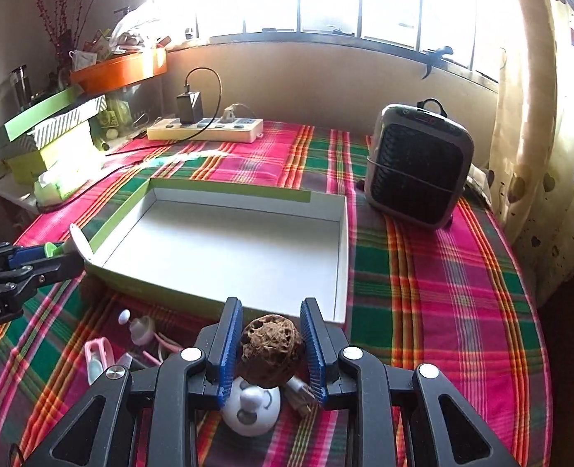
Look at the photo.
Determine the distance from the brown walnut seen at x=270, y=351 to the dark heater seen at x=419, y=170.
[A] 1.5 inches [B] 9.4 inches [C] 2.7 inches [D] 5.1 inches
[B]
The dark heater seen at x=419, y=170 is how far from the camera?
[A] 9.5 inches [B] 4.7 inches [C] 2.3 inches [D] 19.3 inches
[A]
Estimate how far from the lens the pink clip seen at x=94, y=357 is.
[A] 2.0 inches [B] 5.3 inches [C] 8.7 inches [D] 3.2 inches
[B]
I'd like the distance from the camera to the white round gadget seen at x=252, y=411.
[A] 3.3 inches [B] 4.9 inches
[B]
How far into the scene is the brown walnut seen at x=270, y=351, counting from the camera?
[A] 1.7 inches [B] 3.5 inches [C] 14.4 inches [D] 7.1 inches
[B]
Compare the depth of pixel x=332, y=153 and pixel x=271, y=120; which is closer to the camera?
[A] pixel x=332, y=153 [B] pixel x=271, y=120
[A]
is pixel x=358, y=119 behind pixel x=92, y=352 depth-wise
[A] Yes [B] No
[A]
